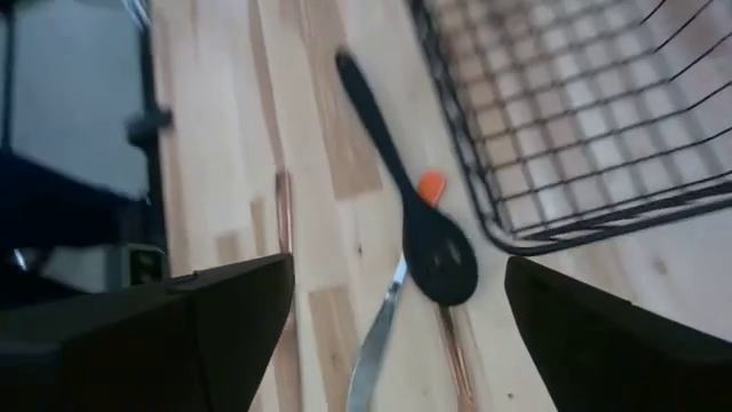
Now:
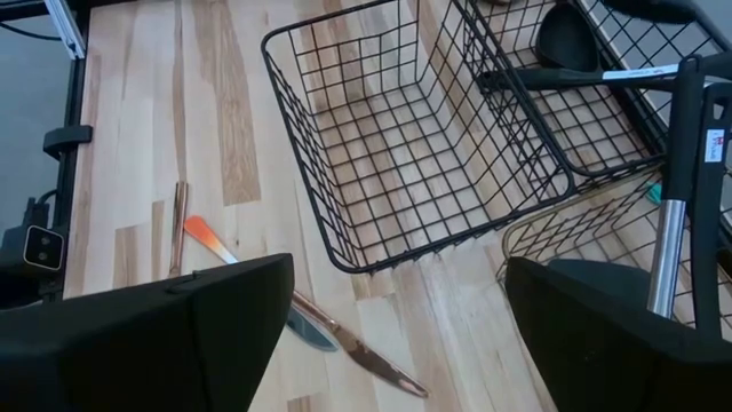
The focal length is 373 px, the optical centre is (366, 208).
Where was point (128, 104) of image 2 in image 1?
[204, 75]
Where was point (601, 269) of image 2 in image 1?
out of view
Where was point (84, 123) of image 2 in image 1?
[161, 104]
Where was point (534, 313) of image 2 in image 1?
on the gripper
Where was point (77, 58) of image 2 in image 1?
[143, 28]
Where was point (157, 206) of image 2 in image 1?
[256, 207]
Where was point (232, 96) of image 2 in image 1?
[326, 45]
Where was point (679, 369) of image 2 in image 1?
on the gripper
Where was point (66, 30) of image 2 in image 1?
out of view
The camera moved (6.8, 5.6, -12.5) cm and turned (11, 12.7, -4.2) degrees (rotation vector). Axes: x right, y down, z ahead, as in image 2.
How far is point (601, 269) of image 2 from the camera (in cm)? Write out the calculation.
In image 1: out of view, so can't triangulate
Depth: about 41.0 cm
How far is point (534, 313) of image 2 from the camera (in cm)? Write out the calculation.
In image 1: it moves with the camera, so can't triangulate
Depth: about 9.2 cm
